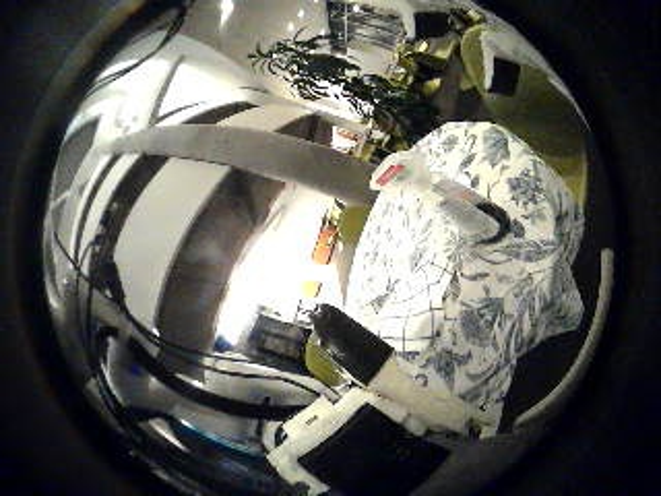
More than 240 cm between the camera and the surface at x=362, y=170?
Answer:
No.
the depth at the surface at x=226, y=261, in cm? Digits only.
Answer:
234.2
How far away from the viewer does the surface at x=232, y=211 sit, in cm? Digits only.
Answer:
208.7
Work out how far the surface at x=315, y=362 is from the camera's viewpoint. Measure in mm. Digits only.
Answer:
1005
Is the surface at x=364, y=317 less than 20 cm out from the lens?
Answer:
No.
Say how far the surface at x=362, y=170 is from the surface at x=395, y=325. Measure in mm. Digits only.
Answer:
1788
